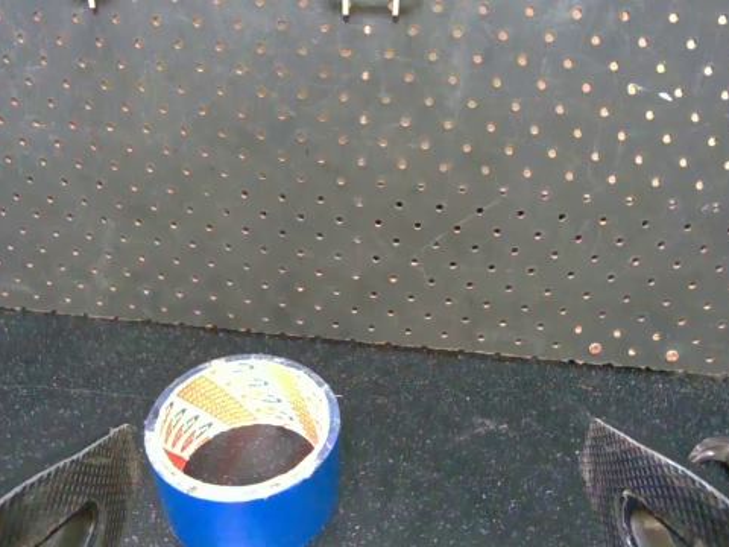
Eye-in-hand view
estimated depth of the tape roll seen at (x=242, y=448) (centimetres): 28
estimated depth of the point at (x=222, y=309) (centimetres): 36
the point at (x=316, y=66) depth estimate (centimetres): 29
the point at (x=35, y=456) distance from viewpoint (centimetres): 27
the point at (x=309, y=56) camera depth (centimetres): 29
depth reading for the point at (x=132, y=521) (centimetres): 24
